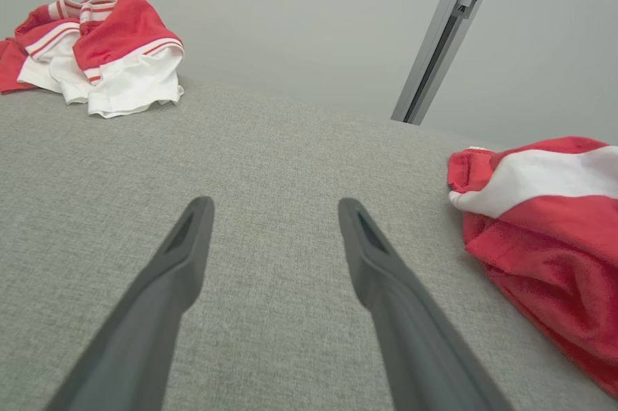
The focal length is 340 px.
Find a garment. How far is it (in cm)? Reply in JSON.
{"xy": [593, 215], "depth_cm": 17.3}
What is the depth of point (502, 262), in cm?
19.9
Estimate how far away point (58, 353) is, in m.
0.144
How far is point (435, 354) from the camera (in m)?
0.058
